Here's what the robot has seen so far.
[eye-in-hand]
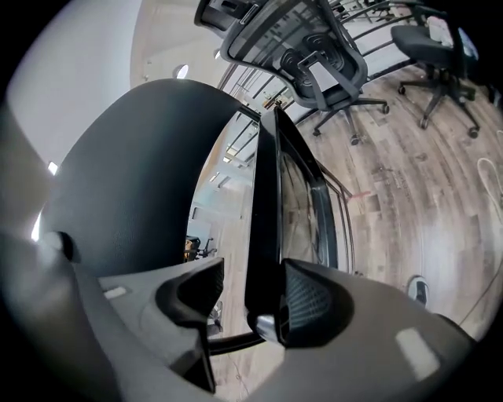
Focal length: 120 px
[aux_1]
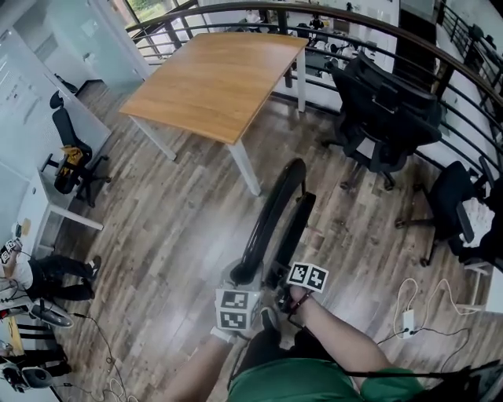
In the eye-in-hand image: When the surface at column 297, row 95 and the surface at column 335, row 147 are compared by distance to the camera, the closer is the surface at column 297, row 95.
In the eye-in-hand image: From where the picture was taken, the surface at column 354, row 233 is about 54 cm away.
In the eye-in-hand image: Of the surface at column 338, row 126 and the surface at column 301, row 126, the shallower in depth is the surface at column 338, row 126.
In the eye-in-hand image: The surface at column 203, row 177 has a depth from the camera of 66 cm.
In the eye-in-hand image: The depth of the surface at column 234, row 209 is 193 cm.
